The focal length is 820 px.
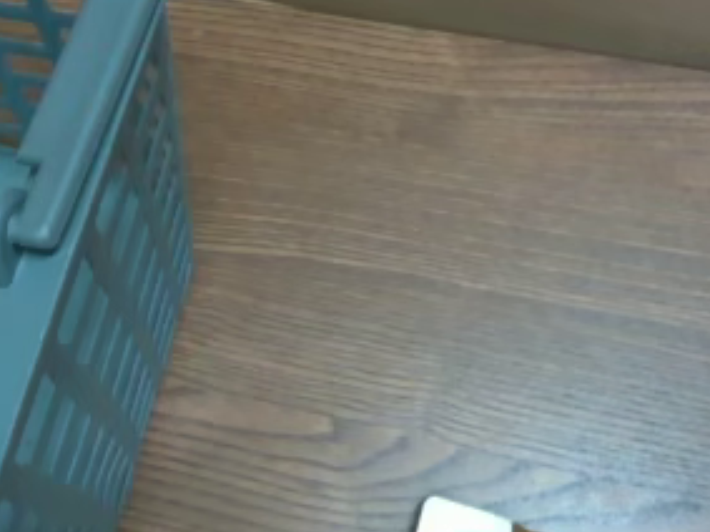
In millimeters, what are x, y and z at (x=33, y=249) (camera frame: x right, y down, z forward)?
(-69, -4, 168)

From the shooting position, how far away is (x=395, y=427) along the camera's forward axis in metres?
0.43

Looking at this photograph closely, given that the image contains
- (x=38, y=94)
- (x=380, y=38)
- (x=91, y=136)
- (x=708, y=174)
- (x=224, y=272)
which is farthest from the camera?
(x=380, y=38)

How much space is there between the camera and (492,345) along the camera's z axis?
449mm

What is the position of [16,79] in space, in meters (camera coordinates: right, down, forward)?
(-0.159, -0.088, 0.374)

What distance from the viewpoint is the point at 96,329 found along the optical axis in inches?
10.07

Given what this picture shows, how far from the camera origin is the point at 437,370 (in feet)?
1.45

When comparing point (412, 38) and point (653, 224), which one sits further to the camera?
point (412, 38)

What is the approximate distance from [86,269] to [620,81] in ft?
1.26

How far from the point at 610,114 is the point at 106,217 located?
0.35 m

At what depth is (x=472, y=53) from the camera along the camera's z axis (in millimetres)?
522

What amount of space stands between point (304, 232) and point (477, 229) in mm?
98

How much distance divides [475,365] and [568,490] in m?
0.08

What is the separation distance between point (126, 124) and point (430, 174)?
0.899 ft

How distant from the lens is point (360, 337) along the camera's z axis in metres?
0.45

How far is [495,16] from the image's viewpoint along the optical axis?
51.4 cm

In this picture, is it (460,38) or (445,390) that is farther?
(460,38)

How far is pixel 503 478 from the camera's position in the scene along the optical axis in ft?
1.38

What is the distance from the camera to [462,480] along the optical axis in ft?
1.38

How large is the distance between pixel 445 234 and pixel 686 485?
180mm

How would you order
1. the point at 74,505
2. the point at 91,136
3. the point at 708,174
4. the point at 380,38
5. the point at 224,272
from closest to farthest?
the point at 91,136
the point at 74,505
the point at 224,272
the point at 708,174
the point at 380,38

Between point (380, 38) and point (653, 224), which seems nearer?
point (653, 224)

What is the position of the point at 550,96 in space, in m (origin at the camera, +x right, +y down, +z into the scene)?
(0.114, -0.099, 0.511)
